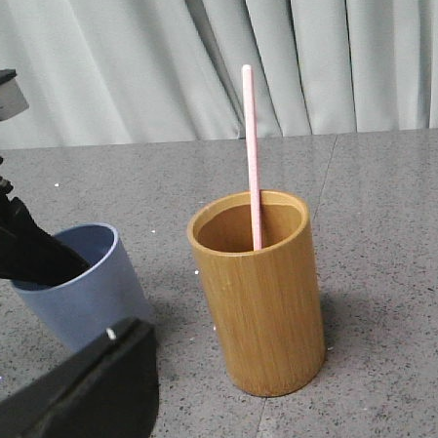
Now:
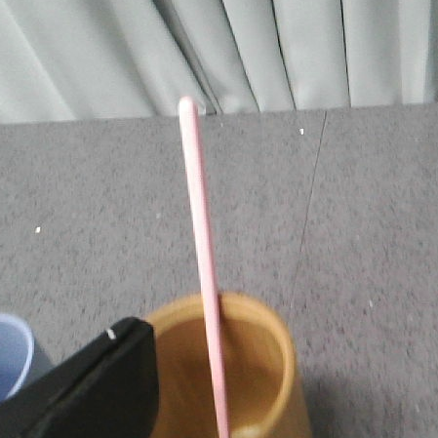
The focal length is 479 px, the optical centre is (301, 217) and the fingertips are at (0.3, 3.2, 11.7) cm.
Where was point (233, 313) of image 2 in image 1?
[269, 200]
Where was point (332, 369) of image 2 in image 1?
[335, 287]
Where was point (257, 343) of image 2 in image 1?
[282, 223]
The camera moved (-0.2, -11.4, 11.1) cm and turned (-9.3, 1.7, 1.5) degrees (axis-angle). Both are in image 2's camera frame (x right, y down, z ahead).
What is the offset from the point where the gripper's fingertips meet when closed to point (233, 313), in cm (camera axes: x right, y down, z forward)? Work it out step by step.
Match in image 1: (269, 200)
Lens distortion: small
Without the rotation = (269, 200) rotated by (9.3, -1.7, -1.5) degrees = (252, 122)
Disparity in y = 122 - 313 = -191 px
Pixels from centre = 122 - 217 = -95 px
Depth = (focal length * move down - pixels from centre * move ahead) / disparity = (479 * (-11.4) - (-95) * 11.1) / (-191) = (-5460.6 - (-1054.5)) / (-191) = -4406.1 / (-191) = 23.1 cm
Right of the camera = (x - centre x) * depth / focal length = (233 - 301) * 23.1 / 479 = -3.3 cm
Down from the camera = (y - centre y) * depth / focal length = (313 - 217) * 23.1 / 479 = 4.6 cm
Offset = (right, down, depth) - fingertips = (-3.3, 4.6, 23.1) - (0.3, 3.2, 11.7) = (-3.6, 1.4, 11.4) cm
Between the fingers? no
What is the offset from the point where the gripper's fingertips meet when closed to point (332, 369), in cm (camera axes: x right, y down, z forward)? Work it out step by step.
Match in image 1: (335, 287)
Lens distortion: small
Without the rotation = (335, 287) rotated by (9.3, -1.7, -1.5) degrees = (321, 208)
Disparity in y = 208 - 369 = -161 px
Pixels from centre = 208 - 217 = -9 px
Depth = (focal length * move down - pixels from centre * move ahead) / disparity = (479 * (-11.4) - (-9) * 11.1) / (-161) = (-5460.6 - (-99.9)) / (-161) = -5360.7 / (-161) = 33.3 cm
Right of the camera = (x - centre x) * depth / focal length = (332 - 301) * 33.3 / 479 = 2.2 cm
Down from the camera = (y - centre y) * depth / focal length = (369 - 217) * 33.3 / 479 = 10.6 cm
Offset = (right, down, depth) - fingertips = (2.2, 10.6, 33.3) - (0.3, 3.2, 11.7) = (1.9, 7.4, 21.6) cm
Between the fingers? no
